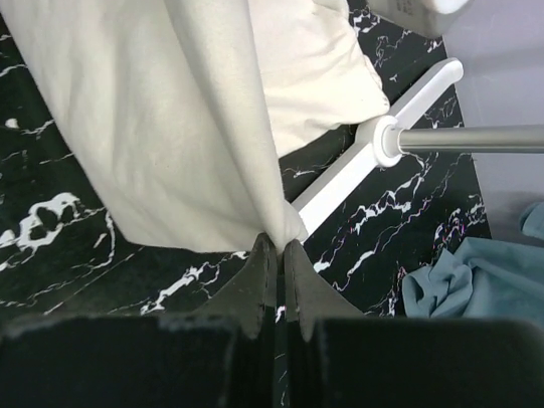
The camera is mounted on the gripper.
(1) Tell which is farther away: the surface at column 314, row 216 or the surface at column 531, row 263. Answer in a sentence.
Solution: Between the surface at column 314, row 216 and the surface at column 531, row 263, the one lying at greater depth is the surface at column 531, row 263.
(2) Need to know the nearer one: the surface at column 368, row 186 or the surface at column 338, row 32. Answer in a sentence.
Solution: Between the surface at column 338, row 32 and the surface at column 368, row 186, the nearer to the camera turns out to be the surface at column 338, row 32.
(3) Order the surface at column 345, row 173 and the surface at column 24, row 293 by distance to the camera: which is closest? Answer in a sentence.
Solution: Of the surface at column 24, row 293 and the surface at column 345, row 173, the one nearer the lens is the surface at column 24, row 293.
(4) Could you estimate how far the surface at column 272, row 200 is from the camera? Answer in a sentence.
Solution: The camera is separated from the surface at column 272, row 200 by 14.3 centimeters.
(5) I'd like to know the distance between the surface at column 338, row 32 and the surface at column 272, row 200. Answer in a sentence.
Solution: Taking depth into account, the surface at column 338, row 32 and the surface at column 272, row 200 are 29.7 centimeters apart.
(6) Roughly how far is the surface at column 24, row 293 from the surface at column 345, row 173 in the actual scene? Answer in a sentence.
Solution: distance from the surface at column 24, row 293 to the surface at column 345, row 173 is roughly 28.2 centimeters
